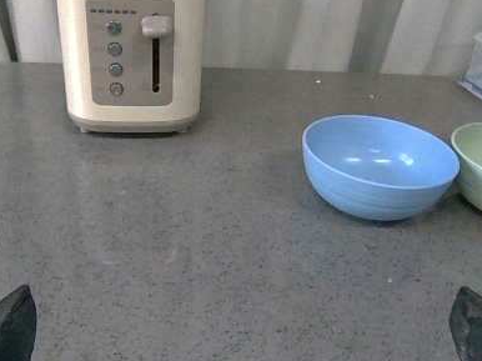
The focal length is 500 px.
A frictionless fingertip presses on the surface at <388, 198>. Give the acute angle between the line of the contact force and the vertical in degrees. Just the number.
77
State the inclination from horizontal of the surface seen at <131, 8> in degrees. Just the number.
89
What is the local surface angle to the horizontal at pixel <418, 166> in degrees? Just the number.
59
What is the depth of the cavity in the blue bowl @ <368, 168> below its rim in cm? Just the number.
4
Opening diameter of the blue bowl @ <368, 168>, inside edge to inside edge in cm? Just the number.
13
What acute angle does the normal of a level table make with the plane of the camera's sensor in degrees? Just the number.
30
